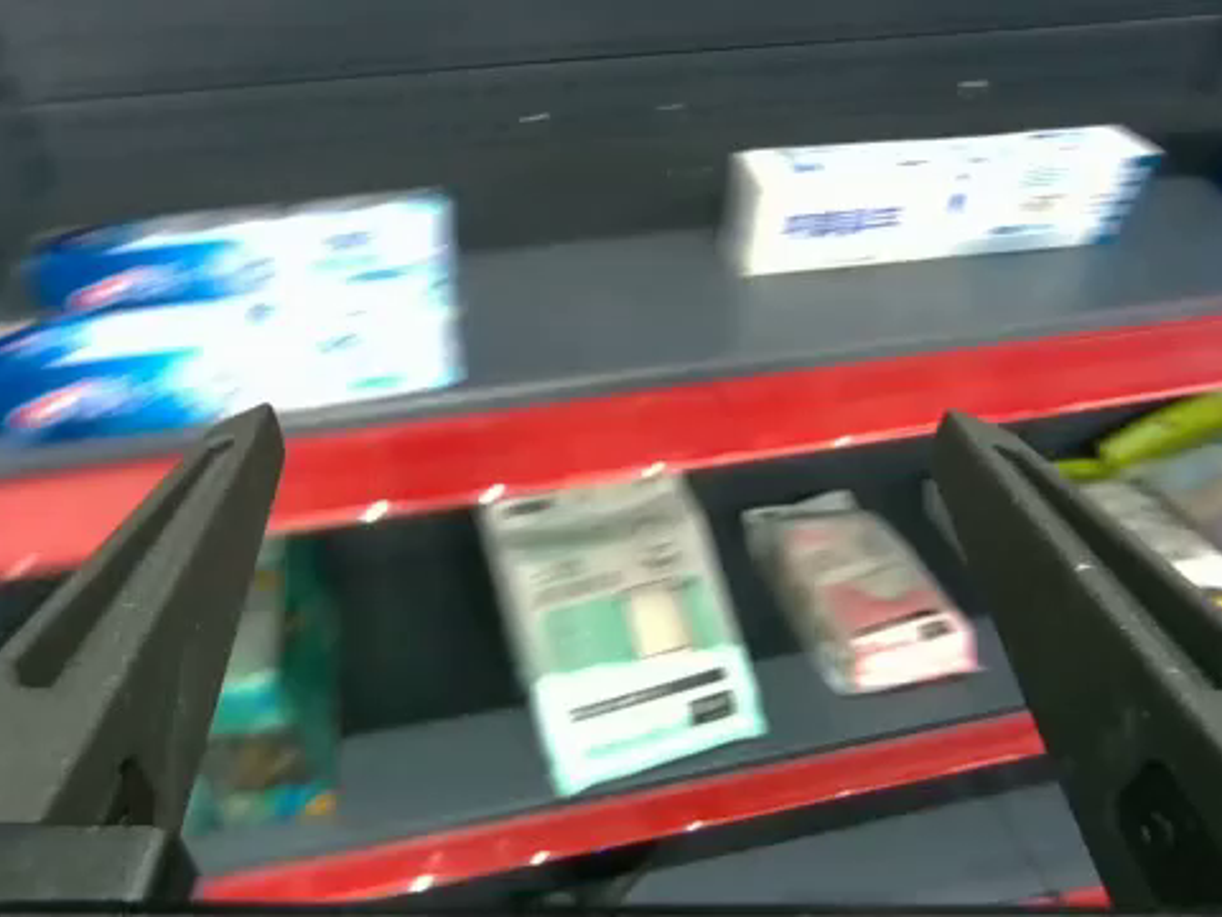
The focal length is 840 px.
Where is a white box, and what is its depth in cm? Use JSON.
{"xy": [945, 197], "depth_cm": 42.5}
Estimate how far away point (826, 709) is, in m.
0.714
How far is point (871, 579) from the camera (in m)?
0.783
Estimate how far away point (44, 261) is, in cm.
40.7
